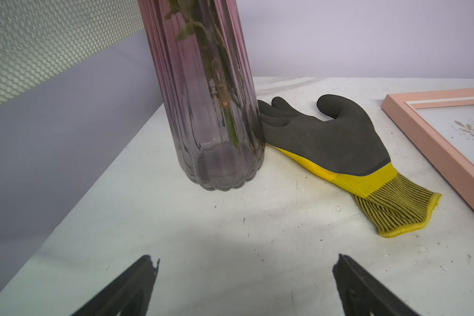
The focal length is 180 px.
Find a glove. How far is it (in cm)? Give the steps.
Position in the image: (337, 147)
Endpoints: (279, 97), (429, 219)
Span in the image = √((429 - 279)² + (219 - 97)²) = 193 px
Real span ≈ 23.1 cm
Distance = focal length · real span / span in the image = 180 · 23.1 / 193 = 21.5 cm
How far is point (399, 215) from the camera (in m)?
0.161
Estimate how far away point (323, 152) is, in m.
0.201
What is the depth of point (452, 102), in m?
0.272
